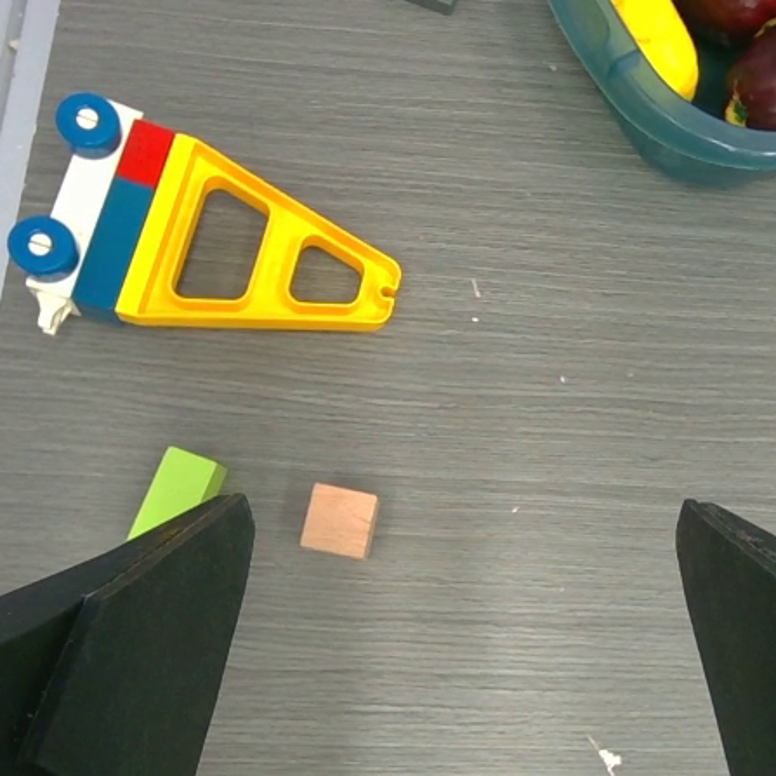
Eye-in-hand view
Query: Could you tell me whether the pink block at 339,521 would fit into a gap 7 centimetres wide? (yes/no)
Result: Yes
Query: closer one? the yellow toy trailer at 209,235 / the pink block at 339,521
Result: The pink block
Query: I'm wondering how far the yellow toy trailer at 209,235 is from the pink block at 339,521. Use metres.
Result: 0.173 metres
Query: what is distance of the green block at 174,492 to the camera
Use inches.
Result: 13.6 inches
